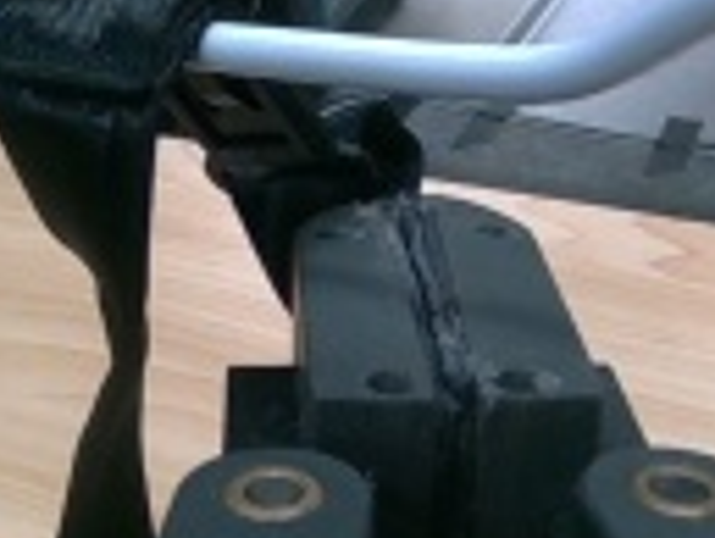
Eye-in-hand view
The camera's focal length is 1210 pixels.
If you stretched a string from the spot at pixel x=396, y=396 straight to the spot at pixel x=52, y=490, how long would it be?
26.9 cm
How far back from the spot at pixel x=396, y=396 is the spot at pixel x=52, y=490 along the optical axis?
24.9 cm
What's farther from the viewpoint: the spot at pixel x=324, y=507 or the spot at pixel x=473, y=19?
the spot at pixel x=473, y=19
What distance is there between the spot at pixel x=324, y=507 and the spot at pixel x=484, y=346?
2.1 cm
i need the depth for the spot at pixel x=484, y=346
8.7 cm
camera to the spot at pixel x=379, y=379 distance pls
8.5 cm
